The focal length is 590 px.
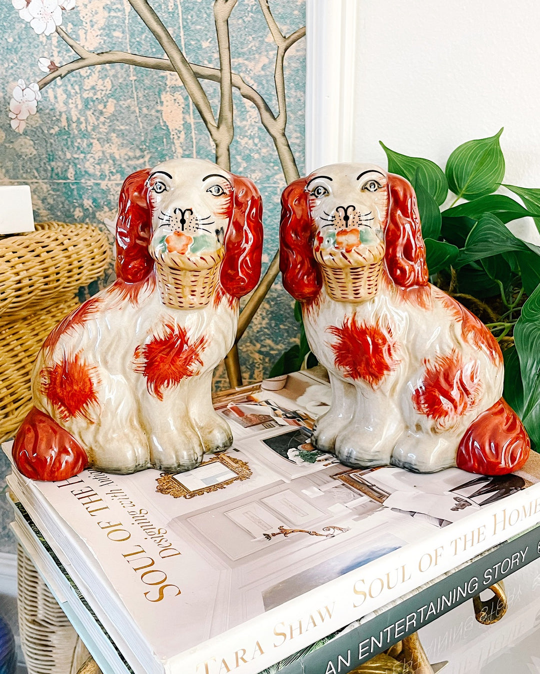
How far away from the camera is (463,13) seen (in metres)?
0.74

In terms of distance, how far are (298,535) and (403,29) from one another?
0.68 metres

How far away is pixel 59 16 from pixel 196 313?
49 centimetres

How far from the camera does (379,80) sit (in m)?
0.85

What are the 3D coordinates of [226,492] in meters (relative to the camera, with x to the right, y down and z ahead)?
(-0.04, 0.15, 0.56)

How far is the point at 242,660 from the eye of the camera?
382 millimetres

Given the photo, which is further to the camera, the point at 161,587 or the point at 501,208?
the point at 501,208

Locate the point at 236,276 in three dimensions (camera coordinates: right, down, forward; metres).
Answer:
(-0.03, -0.06, 0.56)

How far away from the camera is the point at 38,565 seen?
0.57m

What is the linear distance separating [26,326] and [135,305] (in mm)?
275

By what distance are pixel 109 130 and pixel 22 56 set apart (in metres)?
0.14

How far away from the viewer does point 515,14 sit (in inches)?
27.3

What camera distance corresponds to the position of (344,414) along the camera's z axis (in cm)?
62

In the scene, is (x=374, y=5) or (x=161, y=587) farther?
(x=374, y=5)

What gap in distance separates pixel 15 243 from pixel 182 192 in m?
0.27

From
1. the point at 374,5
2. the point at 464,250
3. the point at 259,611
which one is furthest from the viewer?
the point at 374,5

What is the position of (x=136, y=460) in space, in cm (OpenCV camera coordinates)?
(-13, 12, 57)

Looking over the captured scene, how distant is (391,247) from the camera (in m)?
0.54

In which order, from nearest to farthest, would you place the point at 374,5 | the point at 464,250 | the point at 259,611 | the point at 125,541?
the point at 259,611
the point at 125,541
the point at 464,250
the point at 374,5

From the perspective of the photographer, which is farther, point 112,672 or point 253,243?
point 253,243

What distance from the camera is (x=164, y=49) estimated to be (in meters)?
0.80

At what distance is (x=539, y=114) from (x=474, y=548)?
0.51 metres

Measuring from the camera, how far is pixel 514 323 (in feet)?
2.41
